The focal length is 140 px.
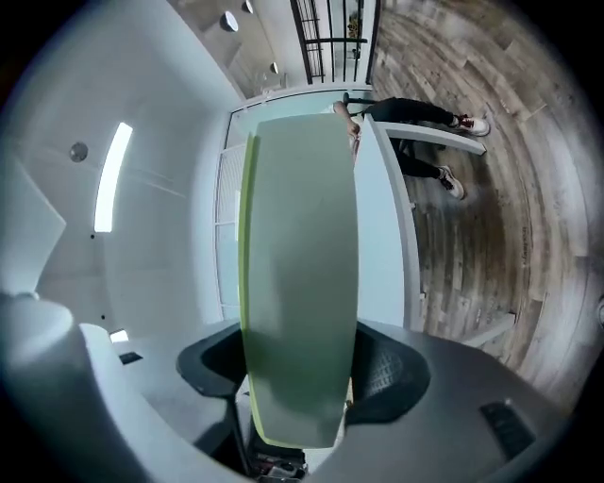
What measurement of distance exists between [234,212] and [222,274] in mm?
772

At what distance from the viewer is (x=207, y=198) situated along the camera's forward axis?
1.664m

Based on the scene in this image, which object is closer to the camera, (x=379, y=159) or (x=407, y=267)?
(x=407, y=267)

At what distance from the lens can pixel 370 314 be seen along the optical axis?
607mm

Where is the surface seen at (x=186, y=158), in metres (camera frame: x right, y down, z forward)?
(-1.933, -1.454, 1.756)

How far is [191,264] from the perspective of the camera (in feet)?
5.569

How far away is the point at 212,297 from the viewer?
1633mm

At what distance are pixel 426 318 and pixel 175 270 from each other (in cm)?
323.8

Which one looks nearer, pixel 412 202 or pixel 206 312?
pixel 412 202

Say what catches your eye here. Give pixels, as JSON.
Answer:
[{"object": "board", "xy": [303, 283]}]

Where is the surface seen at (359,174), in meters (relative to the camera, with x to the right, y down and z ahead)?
(0.305, -0.383, 0.700)

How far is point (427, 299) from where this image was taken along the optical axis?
102.5 cm

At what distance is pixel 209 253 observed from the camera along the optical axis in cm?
164.6

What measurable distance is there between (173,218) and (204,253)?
35.90 inches

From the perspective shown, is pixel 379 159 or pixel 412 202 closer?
pixel 379 159

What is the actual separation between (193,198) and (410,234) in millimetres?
2394

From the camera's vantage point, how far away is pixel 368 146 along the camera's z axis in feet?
1.614

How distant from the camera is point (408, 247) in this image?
0.343 meters
